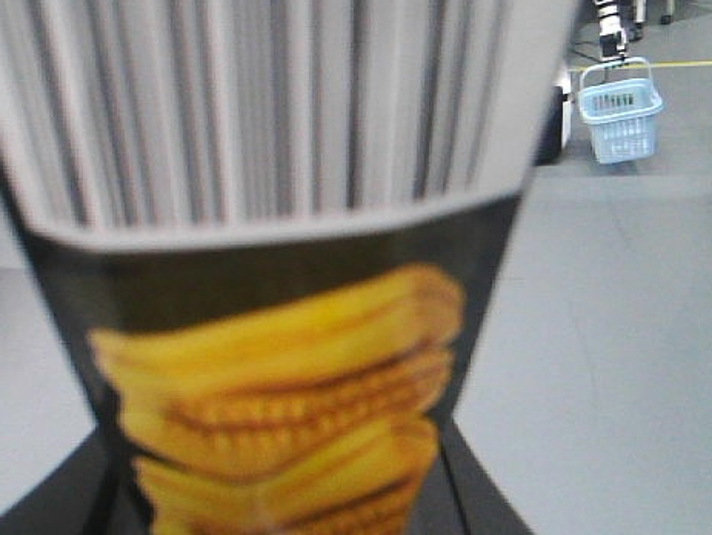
Q: Which is further into the scene, the point at 635,122 or the point at 303,360?
A: the point at 635,122
Q: Identify the one closer to the camera: the point at 417,408 or the point at 669,375.
A: the point at 417,408
Q: What's the straight distance from the point at 296,434 over to the point at 669,375?
A: 181 cm
Q: Which is more close to camera, the point at 697,402 or the point at 296,434?
A: the point at 296,434
Q: what's the real distance the point at 635,122 to the point at 697,402
A: 117 cm
Q: If you stretched a string from the point at 417,408 straight to the point at 595,374, how long would it be?
A: 176 cm
Q: what is distance of the point at 595,374 to the camera
A: 174 cm
